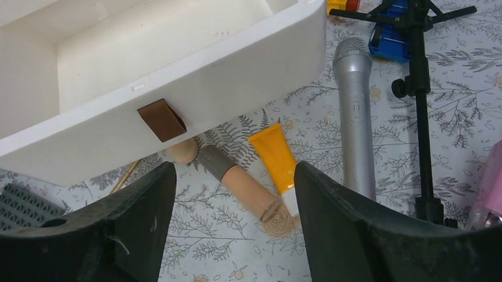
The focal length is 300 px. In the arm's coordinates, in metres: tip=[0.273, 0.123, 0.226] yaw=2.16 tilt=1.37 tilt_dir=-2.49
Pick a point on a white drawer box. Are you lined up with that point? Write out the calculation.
White drawer box: at (199, 34)
Going straight down, the gripper lands at: (290, 236)
Error right in the picture ~ -0.054 m
Error up in the picture ~ 0.164 m
Picture right, in the arm's axes = (cos(yaw), sin(yaw)) = (cos(2.16), sin(2.16)) = (-0.556, 0.831)
Picture up, in the arm's axes = (-sin(yaw), cos(yaw)) = (-0.831, -0.556)
Move = error right * picture right + error up * picture up = -0.054 * (-0.556, 0.831) + 0.164 * (-0.831, -0.556) = (-0.106, -0.136) m
Target = tip + move = (0.273, 0.123) + (-0.106, -0.136) = (0.167, -0.013) m
Distance to move = sqrt((-0.106)**2 + (-0.136)**2) = 0.172 m
Lined up (within 0.02 m)? 0.172 >= 0.02, so no
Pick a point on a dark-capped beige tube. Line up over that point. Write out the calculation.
Dark-capped beige tube: at (260, 202)
Going straight down, the gripper lands at: (290, 236)
Error right in the picture ~ -0.028 m
Error up in the picture ~ 0.033 m
Picture right, in the arm's axes = (cos(yaw), sin(yaw)) = (cos(2.16), sin(2.16)) = (-0.556, 0.831)
Picture up, in the arm's axes = (-sin(yaw), cos(yaw)) = (-0.831, -0.556)
Move = error right * picture right + error up * picture up = -0.028 * (-0.556, 0.831) + 0.033 * (-0.831, -0.556) = (-0.012, -0.042) m
Target = tip + move = (0.273, 0.123) + (-0.012, -0.042) = (0.261, 0.081) m
Distance to move = sqrt((-0.012)**2 + (-0.042)**2) = 0.044 m
Lined up to begin with (within 0.02 m)? 0.044 >= 0.02, so no
